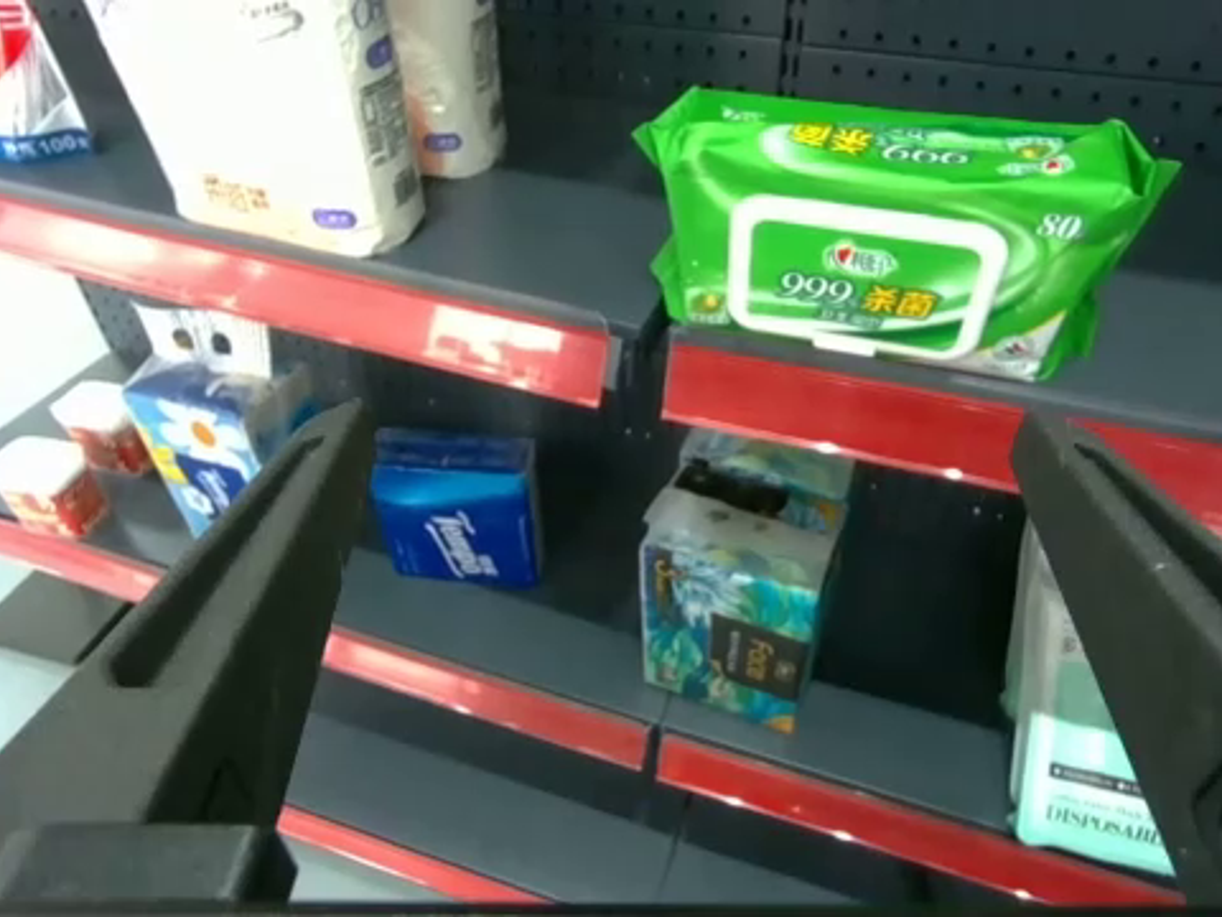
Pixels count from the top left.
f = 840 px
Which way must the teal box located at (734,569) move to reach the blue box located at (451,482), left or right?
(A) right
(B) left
(B)

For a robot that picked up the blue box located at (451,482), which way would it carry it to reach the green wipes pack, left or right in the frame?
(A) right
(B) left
(A)

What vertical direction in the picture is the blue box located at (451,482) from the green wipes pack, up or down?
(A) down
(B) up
(A)

